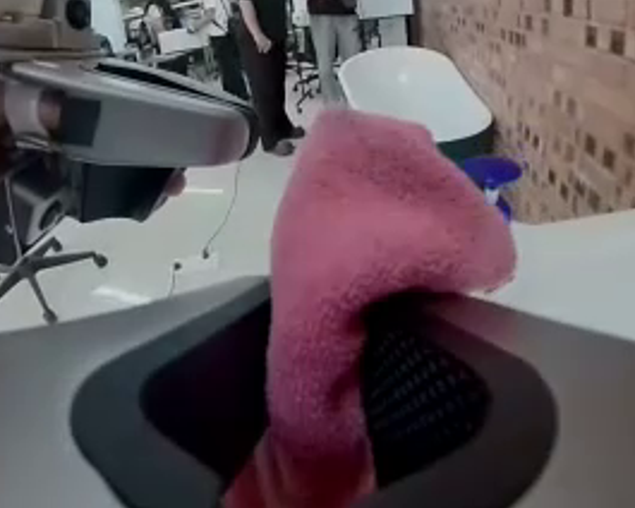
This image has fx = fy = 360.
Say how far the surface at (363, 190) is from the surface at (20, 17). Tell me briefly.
About 7 in apart.
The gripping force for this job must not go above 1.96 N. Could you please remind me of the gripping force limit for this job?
1.96 N
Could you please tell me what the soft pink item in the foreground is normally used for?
It looks like a cloth, which is normally used for wiping or drying things.
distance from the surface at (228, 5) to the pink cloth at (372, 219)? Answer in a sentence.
The distance is about 171 in.
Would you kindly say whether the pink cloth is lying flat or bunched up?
The pink cloth is bunched up and folded over at the top.
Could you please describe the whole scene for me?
A pink cloth is in the foreground, in front of a dark opening with a grey surround. Behind it is a room with a pale floor, a brick-patterned wall on the right and a white tub-like object with a dark green outside. A few people are standing in the background, and part of some grey and black equipment is visible on the left.
